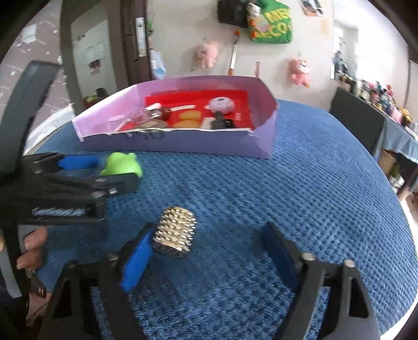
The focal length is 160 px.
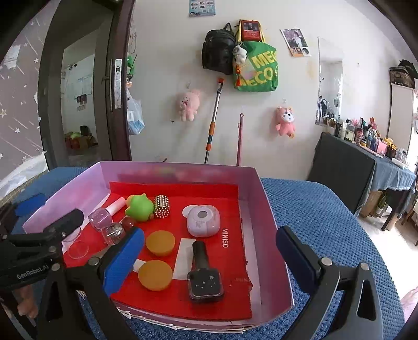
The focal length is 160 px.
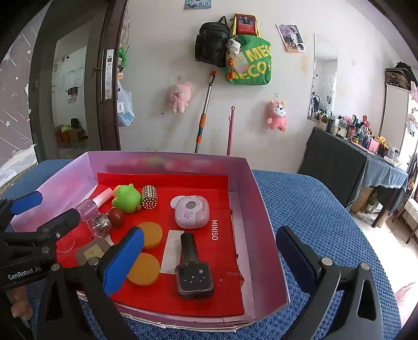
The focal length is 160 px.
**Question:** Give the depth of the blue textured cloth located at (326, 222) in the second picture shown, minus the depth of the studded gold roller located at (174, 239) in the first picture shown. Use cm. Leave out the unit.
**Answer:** 13.4

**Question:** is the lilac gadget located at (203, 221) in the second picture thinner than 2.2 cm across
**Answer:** No

